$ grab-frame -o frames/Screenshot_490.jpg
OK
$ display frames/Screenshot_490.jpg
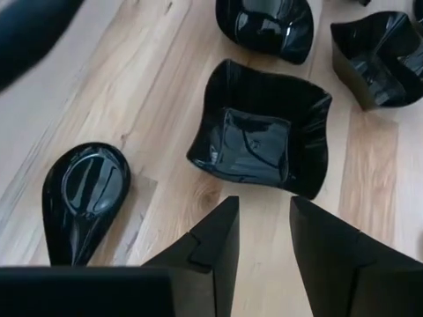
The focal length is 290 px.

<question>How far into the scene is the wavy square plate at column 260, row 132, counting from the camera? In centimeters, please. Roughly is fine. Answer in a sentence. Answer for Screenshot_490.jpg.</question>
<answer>Judging by eye, the wavy square plate at column 260, row 132 is 22 cm from the camera.</answer>
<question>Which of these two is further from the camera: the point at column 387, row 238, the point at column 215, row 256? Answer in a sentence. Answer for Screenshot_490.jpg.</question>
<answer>When the point at column 387, row 238 and the point at column 215, row 256 are compared by camera distance, the farther is the point at column 387, row 238.</answer>
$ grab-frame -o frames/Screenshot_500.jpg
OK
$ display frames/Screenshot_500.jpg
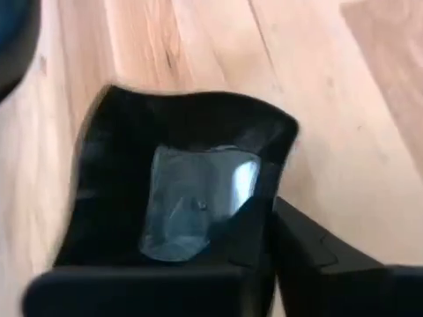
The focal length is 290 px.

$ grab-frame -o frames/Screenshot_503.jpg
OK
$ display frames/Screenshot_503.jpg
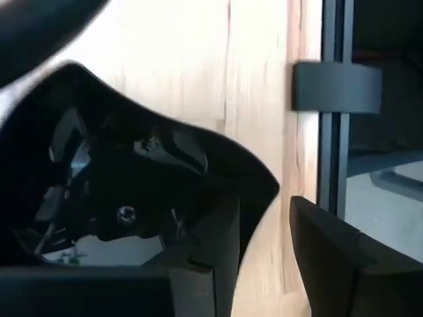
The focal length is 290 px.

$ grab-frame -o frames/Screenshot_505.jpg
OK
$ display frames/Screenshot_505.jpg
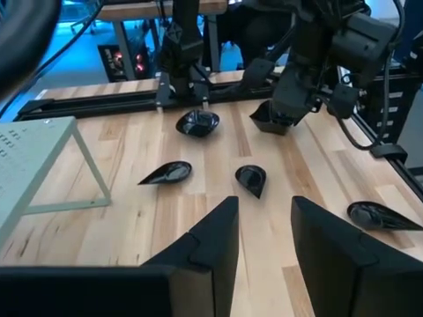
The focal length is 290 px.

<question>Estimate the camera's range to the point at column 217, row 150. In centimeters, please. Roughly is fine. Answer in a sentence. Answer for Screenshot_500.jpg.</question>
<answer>Seen from the camera, the point at column 217, row 150 lies at a depth of 13 cm.</answer>
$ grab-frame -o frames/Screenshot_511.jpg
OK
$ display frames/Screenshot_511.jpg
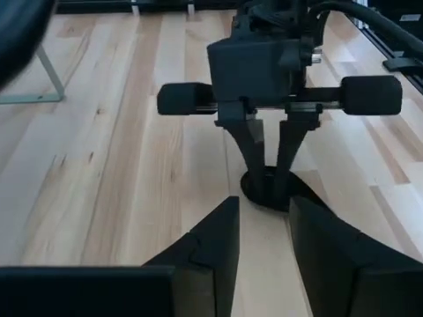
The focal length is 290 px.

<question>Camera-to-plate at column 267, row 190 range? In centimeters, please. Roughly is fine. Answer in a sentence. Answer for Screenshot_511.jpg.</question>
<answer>The camera sees the plate at column 267, row 190 at a depth of 25 cm.</answer>
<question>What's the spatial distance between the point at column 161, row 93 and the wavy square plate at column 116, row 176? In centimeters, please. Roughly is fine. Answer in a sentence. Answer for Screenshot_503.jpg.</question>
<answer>The estimated distance from the wavy square plate at column 116, row 176 to the point at column 161, row 93 is 4 cm.</answer>
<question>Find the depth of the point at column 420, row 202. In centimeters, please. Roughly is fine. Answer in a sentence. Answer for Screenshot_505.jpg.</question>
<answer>Along the camera's viewing axis, the point at column 420, row 202 is 39 cm out.</answer>
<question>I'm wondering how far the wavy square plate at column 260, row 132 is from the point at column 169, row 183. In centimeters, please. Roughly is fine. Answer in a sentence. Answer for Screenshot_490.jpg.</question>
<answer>The straight-line distance between the point at column 169, row 183 and the wavy square plate at column 260, row 132 is 8 cm.</answer>
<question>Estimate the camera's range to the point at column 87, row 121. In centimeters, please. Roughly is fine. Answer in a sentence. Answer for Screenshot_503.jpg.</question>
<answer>The range from the camera to the point at column 87, row 121 is 12 cm.</answer>
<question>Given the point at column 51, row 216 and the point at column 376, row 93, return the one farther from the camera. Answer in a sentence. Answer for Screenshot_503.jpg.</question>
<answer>Of the two, the point at column 51, row 216 and the point at column 376, row 93, the farther is the point at column 376, row 93.</answer>
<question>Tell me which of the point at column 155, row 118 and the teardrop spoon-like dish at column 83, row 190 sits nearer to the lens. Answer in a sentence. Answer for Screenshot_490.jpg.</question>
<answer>Checking the point at column 155, row 118 against the teardrop spoon-like dish at column 83, row 190, the one with less depth is the teardrop spoon-like dish at column 83, row 190.</answer>
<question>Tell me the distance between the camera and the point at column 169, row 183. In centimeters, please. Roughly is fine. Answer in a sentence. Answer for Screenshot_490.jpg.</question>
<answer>The image puts the point at column 169, row 183 at a depth of 20 cm.</answer>
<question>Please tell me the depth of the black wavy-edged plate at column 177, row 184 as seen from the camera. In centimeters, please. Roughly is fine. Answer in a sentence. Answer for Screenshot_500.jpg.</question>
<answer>Relative to the camera, the black wavy-edged plate at column 177, row 184 sits at a depth of 14 cm.</answer>
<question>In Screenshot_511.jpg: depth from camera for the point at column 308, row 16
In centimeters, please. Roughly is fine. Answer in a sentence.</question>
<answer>The estimated depth of the point at column 308, row 16 from the camera is 18 cm.</answer>
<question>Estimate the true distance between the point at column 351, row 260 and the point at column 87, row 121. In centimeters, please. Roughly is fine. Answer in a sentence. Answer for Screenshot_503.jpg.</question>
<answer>The point at column 351, row 260 and the point at column 87, row 121 sit about 11 cm from each other.</answer>
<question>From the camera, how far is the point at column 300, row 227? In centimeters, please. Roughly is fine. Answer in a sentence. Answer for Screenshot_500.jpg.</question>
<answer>In camera coordinates, the point at column 300, row 227 has a depth of 8 cm.</answer>
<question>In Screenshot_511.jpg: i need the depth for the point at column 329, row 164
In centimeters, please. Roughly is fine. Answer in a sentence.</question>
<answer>Looking through the camera, the point at column 329, row 164 is about 28 cm away.</answer>
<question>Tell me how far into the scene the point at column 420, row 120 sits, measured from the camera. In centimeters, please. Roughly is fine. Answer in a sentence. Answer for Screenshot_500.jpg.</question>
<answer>Seen from the camera, the point at column 420, row 120 lies at a depth of 12 cm.</answer>
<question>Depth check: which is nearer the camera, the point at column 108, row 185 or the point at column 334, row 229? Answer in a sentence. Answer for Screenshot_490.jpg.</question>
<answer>Comparing the point at column 108, row 185 with the point at column 334, row 229, the nearer to the camera is the point at column 334, row 229.</answer>
